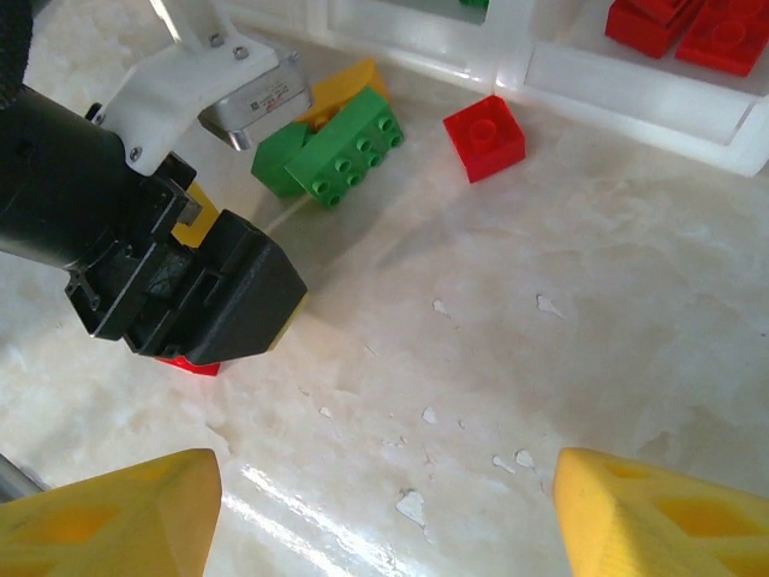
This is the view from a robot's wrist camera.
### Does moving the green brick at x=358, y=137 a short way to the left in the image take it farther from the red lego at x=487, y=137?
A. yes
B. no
A

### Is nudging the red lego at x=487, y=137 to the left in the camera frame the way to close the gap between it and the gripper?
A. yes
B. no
A

